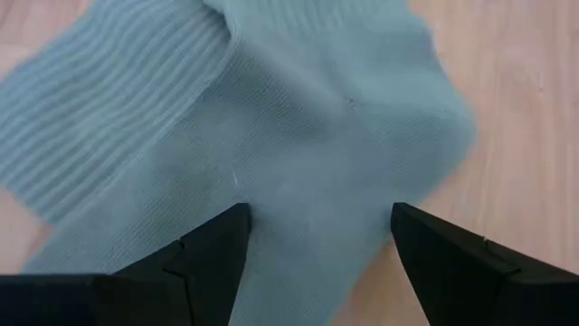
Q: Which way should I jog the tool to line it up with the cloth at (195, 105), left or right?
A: Left.
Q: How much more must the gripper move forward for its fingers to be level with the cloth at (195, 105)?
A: 1.5 cm.
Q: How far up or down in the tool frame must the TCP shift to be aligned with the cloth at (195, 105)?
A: Up by 3.8 cm.
